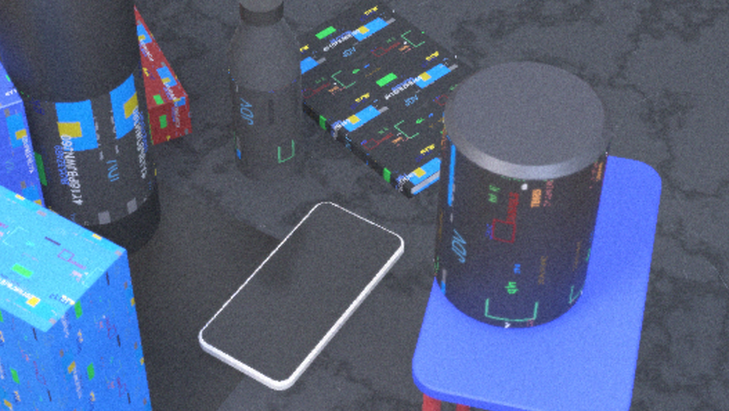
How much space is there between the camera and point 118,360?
0.826m

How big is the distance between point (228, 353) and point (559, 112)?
39.8 centimetres

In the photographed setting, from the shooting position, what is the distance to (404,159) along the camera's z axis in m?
1.105

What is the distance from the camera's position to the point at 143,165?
1.012 meters

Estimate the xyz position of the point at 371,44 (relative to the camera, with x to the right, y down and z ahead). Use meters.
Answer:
(0.006, -0.128, 1.191)

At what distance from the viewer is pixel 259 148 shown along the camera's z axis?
1.077 metres

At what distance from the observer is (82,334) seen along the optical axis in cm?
77.9

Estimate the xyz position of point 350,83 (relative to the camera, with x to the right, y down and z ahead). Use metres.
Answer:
(-0.011, -0.094, 1.160)

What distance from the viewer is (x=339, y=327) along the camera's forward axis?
100.8 cm

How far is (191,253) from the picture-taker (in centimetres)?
105.5

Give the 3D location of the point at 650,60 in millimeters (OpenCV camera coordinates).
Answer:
(228, -116, 1198)

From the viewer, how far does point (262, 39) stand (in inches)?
39.88

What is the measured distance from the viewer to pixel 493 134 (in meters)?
0.647

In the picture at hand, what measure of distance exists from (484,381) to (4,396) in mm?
288
